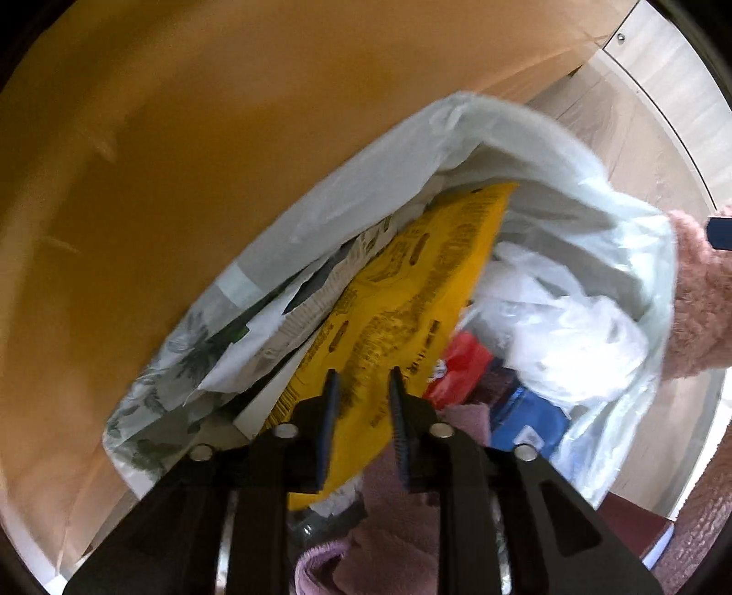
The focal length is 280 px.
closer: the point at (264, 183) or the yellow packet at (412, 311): The point at (264, 183)
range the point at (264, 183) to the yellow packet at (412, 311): 7.2 cm
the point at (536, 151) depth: 9.1 cm
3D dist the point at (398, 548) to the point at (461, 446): 6.0 cm
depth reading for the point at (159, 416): 10.2 cm
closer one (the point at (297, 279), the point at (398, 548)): The point at (398, 548)
